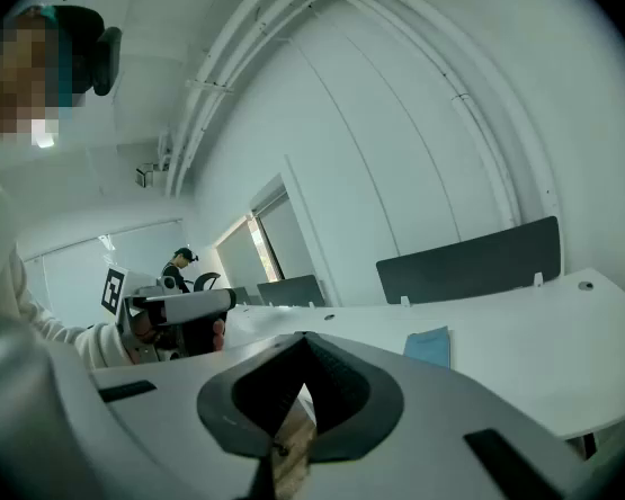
Which one is less deep in the scene, the notebook seen at x=428, y=347 or the person seen at x=179, y=265?

the notebook

Depth-wise, which is further back, the spot at pixel x=378, y=137 or the spot at pixel x=247, y=104?

Farther: the spot at pixel x=247, y=104

Guess how far the spot at pixel x=169, y=266 is from the lens. Give it in m.

I'd say 1.47 m.

